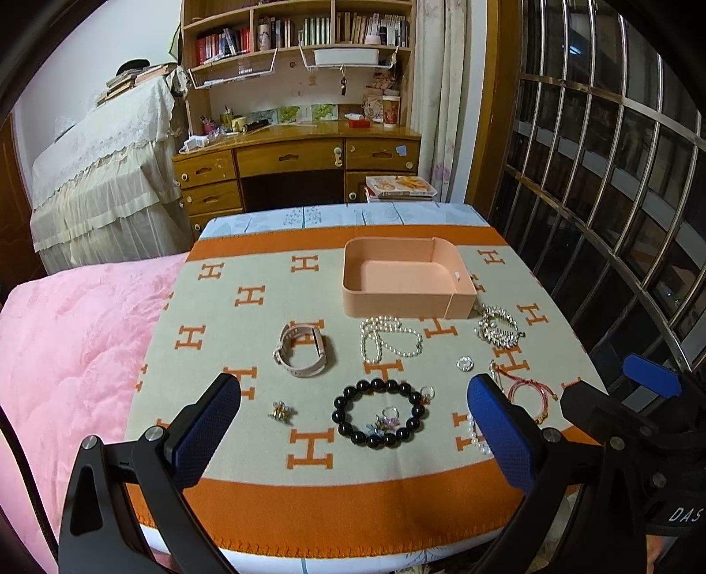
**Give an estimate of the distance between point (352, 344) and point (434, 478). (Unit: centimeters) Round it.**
19 cm

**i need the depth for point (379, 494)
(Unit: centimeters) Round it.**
21 cm

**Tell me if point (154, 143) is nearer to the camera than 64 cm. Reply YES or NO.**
NO

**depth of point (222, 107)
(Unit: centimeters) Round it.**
121 cm

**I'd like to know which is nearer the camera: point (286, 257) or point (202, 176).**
Point (286, 257)

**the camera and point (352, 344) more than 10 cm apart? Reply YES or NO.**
YES

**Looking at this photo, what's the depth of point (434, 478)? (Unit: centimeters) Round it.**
21 cm

